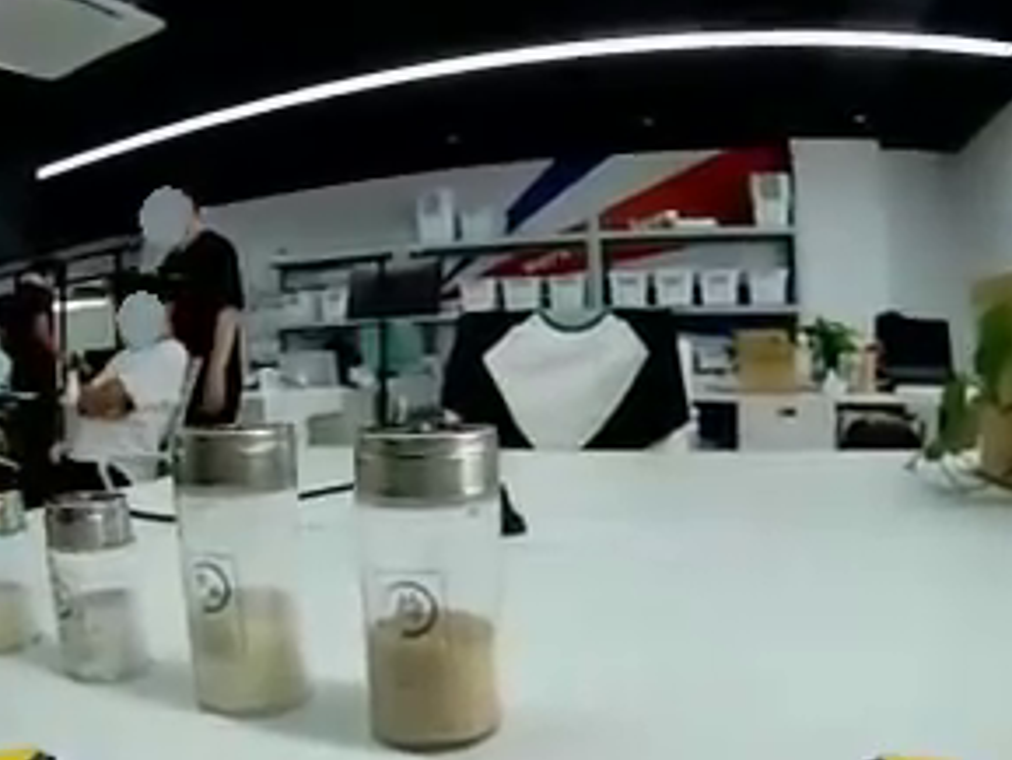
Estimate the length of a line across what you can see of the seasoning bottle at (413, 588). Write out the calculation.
True span ≈ 5.0 cm
Endpoints: (362, 588), (498, 588)
Span in the image = 498 − 362 = 136 px
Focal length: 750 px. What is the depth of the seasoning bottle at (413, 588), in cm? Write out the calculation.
Distance from the camera = focal length × true span / span in the image = 750 × 5.0 / 136 = 27.6 cm
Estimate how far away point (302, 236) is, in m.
5.209
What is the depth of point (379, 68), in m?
3.736
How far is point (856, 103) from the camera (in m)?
4.124
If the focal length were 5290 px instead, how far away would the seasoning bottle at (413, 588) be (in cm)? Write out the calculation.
Distance from the camera = focal length × true span / span in the image = 5290 × 5.0 / 136 = 194.5 cm
